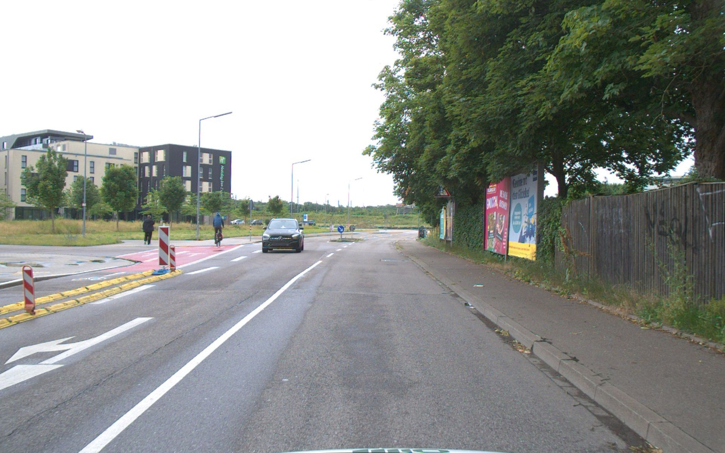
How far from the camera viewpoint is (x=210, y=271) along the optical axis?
17.6 meters

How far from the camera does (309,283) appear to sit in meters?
14.3

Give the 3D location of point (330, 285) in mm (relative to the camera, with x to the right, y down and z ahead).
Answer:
(-864, 1362, 13879)

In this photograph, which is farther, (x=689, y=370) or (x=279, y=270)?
(x=279, y=270)

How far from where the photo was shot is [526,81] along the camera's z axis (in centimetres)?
1192

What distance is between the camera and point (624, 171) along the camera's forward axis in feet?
57.9

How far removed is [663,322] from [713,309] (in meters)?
0.81

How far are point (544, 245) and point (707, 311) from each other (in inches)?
343

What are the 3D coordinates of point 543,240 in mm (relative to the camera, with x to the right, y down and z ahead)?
(4708, 454, 16388)

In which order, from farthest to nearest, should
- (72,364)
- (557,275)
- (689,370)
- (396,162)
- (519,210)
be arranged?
(396,162)
(519,210)
(557,275)
(72,364)
(689,370)

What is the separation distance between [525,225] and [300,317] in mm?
10716

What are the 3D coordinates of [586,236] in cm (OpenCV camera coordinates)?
(485, 30, 1355)

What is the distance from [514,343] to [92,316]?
6.42 metres

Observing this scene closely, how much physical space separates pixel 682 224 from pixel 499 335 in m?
3.53

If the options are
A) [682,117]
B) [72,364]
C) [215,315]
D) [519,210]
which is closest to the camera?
[72,364]

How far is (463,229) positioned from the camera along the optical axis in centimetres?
2882

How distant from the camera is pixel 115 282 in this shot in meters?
14.0

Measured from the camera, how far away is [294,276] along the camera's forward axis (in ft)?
51.1

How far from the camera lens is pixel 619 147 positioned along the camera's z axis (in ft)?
56.3

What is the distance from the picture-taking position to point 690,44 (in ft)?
23.2

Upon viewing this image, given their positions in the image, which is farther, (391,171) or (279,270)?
(391,171)

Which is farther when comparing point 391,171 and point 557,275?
point 391,171

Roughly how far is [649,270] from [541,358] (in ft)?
14.9
